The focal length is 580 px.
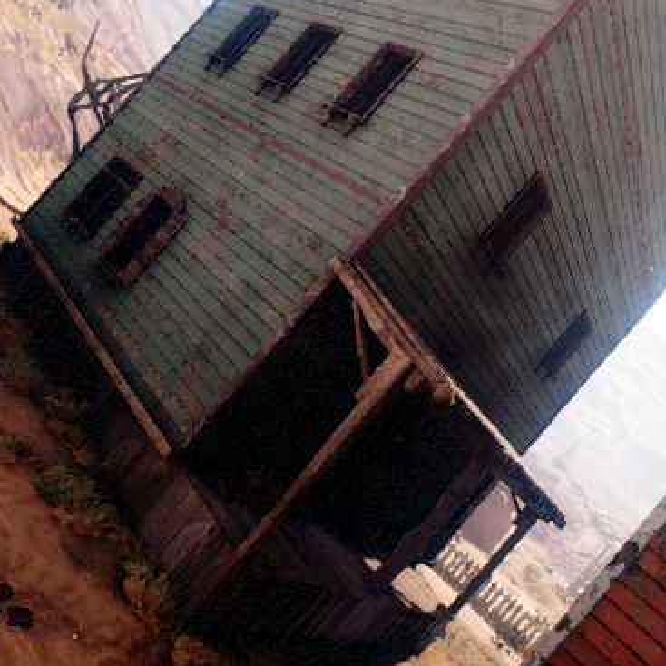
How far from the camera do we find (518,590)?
28780 mm

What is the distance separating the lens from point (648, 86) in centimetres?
903

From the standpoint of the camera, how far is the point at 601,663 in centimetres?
489

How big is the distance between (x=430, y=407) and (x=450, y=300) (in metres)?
3.13

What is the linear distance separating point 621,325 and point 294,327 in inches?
350

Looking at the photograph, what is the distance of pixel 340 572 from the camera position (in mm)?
7656

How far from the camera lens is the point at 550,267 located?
9896mm

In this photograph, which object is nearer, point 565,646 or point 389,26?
point 565,646

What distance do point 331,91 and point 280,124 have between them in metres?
0.93

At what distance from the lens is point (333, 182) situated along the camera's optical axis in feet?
26.8

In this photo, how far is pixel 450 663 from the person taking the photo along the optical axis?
422 inches

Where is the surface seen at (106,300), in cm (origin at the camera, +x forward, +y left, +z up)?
(969, 352, 46)

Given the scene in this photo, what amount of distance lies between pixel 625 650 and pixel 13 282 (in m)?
11.9

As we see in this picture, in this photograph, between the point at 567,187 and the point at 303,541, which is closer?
the point at 303,541

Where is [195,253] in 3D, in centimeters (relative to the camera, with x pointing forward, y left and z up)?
(904, 199, 114)

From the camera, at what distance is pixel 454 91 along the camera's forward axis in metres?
7.74

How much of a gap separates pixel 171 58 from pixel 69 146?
20.4 meters

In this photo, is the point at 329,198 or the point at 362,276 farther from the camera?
the point at 329,198

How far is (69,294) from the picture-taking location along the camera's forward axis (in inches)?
406

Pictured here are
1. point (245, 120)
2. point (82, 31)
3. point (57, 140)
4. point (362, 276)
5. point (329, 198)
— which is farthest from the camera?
point (82, 31)

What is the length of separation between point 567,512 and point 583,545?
15.7 feet

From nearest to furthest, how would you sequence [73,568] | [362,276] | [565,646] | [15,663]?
[15,663], [565,646], [73,568], [362,276]

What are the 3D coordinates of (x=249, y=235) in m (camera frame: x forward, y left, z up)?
(8.57, 1.13, 1.34)
